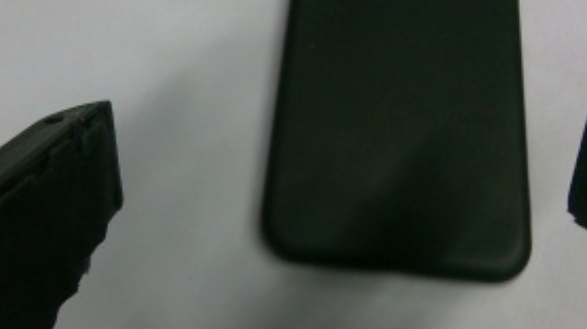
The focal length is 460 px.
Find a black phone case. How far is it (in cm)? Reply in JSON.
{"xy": [395, 184], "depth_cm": 13.4}
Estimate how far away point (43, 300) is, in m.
0.067
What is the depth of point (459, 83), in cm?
14.3
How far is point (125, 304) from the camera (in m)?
0.131
